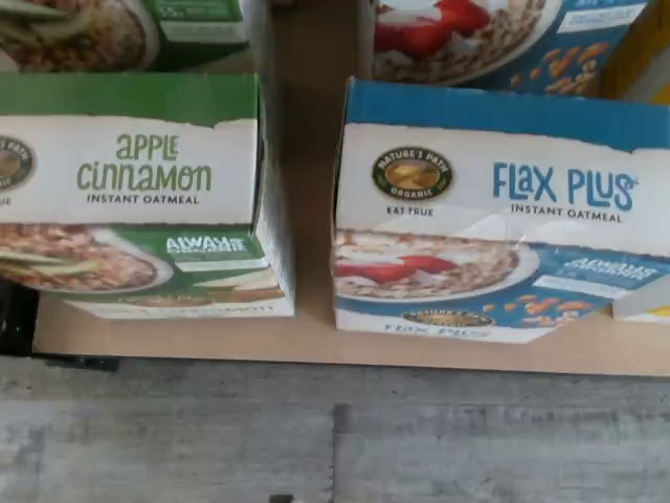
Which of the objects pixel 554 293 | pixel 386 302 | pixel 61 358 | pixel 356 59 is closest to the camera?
pixel 554 293

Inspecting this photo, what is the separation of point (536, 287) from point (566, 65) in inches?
5.20

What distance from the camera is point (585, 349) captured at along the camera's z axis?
1.386 ft

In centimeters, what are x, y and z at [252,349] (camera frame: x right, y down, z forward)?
(-6.1, 5.8, 42.1)

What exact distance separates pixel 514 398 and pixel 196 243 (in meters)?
0.335

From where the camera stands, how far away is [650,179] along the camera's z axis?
0.756 ft

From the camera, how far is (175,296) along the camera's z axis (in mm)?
327

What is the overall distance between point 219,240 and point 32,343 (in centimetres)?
25.7

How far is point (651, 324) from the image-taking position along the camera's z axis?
16.69 inches

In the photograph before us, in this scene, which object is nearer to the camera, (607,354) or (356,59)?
(607,354)

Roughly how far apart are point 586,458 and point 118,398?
36.1cm

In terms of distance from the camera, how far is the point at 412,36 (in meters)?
0.297

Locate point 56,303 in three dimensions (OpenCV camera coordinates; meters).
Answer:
(-0.193, 0.027, 0.427)

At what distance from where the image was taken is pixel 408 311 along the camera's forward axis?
1.092 feet

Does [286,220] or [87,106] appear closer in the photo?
[87,106]

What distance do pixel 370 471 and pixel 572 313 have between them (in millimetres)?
235

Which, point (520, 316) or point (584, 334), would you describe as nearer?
point (520, 316)

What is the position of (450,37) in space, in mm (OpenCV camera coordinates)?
(50, -106, 298)

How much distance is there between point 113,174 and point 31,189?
0.029 meters

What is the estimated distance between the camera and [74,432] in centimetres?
48.9

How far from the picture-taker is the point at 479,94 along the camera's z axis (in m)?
0.239

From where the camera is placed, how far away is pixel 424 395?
490mm

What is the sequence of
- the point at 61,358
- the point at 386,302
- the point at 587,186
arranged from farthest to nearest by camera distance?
the point at 61,358 > the point at 386,302 > the point at 587,186
